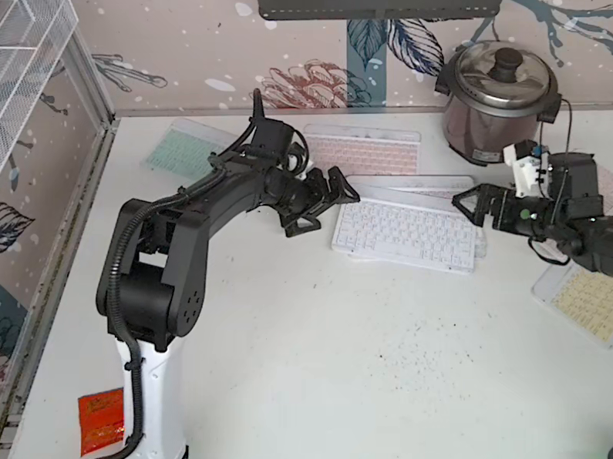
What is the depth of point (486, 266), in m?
1.002
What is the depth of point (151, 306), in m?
0.551
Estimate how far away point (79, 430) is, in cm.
82.6
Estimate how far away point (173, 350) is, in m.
0.578
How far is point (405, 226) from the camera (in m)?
1.007
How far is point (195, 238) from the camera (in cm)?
56.4
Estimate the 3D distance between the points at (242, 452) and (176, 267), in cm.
41.7
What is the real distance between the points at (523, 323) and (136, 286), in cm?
62.5
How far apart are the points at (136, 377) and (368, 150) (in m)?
0.676
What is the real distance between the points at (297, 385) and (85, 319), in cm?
37.6
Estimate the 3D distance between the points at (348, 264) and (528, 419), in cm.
37.3
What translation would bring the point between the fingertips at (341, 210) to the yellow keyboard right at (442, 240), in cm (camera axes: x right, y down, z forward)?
18.2, 5.5, 1.0
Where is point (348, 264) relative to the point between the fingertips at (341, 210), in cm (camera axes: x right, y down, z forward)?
1.2, 9.8, 1.2
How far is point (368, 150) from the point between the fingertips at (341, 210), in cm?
20.3
